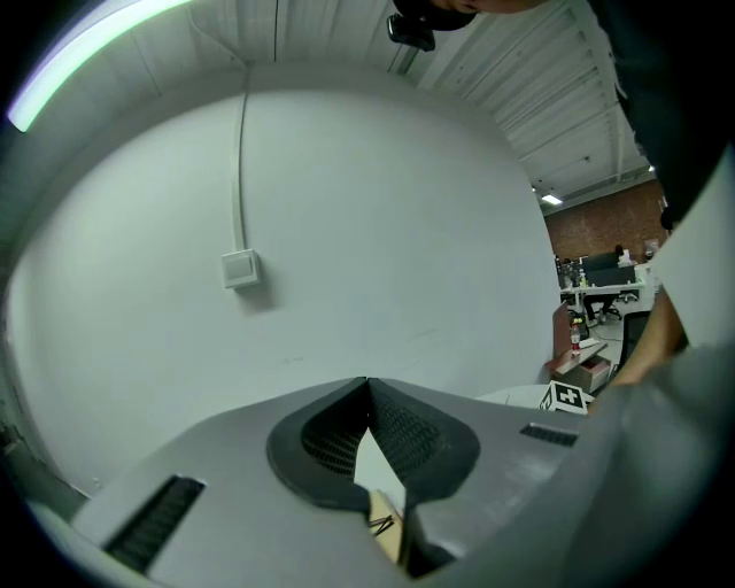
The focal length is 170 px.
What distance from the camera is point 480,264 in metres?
0.69

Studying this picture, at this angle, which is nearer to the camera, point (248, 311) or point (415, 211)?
point (248, 311)

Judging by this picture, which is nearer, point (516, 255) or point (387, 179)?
point (387, 179)

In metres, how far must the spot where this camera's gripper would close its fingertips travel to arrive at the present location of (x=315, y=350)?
0.41

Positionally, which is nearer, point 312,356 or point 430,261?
point 312,356

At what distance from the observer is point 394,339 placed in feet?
1.77

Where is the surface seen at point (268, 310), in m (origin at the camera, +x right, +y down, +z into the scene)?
(-0.274, 0.050, 0.434)

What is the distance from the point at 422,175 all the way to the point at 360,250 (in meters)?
0.45

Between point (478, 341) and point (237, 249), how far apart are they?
93.3 cm

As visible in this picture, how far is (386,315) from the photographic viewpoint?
53.5 cm

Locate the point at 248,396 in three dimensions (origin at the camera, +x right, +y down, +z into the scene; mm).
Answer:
(-343, 300, 393)

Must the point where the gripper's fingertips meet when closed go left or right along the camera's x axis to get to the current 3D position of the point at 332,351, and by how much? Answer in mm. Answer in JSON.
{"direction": "left", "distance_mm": 112}

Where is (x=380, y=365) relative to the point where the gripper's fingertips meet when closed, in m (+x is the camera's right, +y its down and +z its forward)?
(0.030, 0.178, 0.409)

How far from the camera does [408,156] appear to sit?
2.028 feet

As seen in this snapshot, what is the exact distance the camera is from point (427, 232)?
0.61 m

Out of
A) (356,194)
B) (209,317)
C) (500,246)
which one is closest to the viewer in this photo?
(209,317)

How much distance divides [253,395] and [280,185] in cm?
63.8

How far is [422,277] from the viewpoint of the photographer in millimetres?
585

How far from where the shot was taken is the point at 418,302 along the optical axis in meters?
0.57

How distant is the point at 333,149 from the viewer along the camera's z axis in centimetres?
52.1

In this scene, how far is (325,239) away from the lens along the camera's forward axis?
495 millimetres

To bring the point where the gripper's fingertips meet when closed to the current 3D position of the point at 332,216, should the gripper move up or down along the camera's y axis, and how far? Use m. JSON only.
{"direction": "up", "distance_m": 0.289}

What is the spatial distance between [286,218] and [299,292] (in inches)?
8.80

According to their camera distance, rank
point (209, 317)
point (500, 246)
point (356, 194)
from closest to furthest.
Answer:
point (209, 317)
point (356, 194)
point (500, 246)

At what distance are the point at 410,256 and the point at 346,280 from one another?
0.781 ft

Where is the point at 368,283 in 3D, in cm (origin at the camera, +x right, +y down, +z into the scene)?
(-0.1, -2.8, 52.5)

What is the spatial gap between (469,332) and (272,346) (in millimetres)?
706
